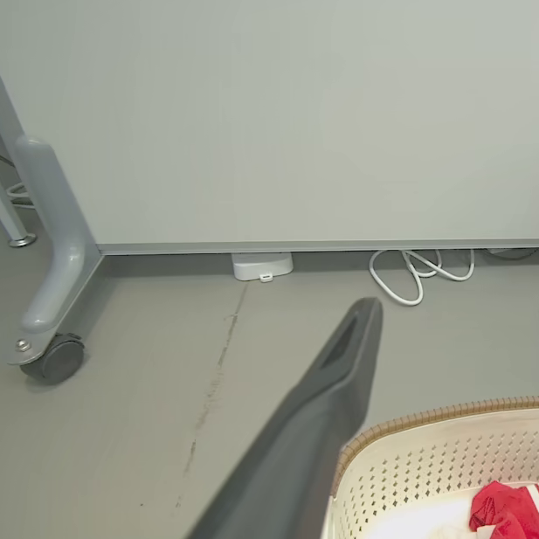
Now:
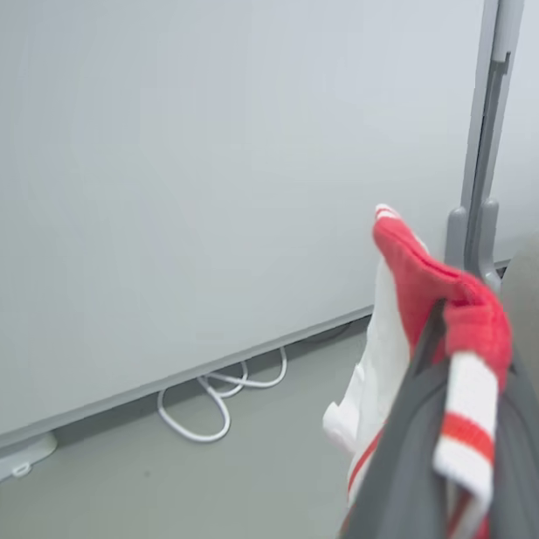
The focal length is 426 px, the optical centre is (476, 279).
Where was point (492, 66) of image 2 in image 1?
out of view
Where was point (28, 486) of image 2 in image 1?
[270, 290]
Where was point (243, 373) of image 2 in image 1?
[438, 261]
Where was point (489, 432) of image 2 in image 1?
moved
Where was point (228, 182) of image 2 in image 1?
[498, 78]
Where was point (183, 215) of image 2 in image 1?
[455, 99]
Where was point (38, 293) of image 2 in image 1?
[334, 133]
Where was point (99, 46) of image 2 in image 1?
out of view
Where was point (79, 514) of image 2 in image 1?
[303, 322]
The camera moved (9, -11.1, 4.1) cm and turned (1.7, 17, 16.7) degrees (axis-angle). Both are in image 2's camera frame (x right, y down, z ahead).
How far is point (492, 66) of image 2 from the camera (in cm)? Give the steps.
Same point in image 1: out of view, so can't triangulate
Depth by eye ≈ 67.5 cm
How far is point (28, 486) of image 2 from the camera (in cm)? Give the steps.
Same point in image 1: (270, 290)
Lens distortion: too large to triangulate
Depth by eye ≈ 52.0 cm
